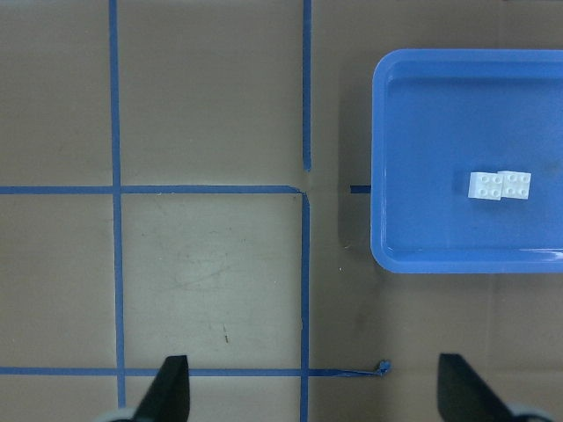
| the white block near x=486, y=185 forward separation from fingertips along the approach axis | 34.5 centimeters. |
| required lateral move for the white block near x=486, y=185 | Right. |
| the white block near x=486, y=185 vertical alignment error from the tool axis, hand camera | Up 5.3 centimeters. |
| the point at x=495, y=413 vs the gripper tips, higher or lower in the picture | Lower. |
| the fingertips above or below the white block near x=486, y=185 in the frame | Below. |
